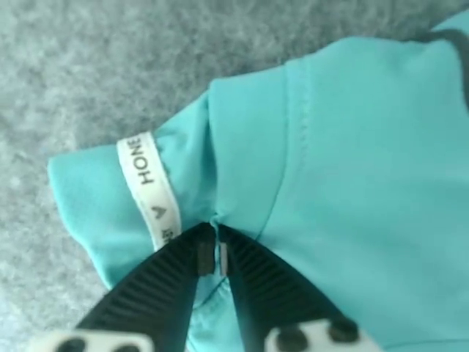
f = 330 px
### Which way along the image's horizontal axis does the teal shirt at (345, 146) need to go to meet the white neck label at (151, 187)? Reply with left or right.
Left

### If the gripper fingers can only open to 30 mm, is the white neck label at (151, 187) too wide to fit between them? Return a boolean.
False

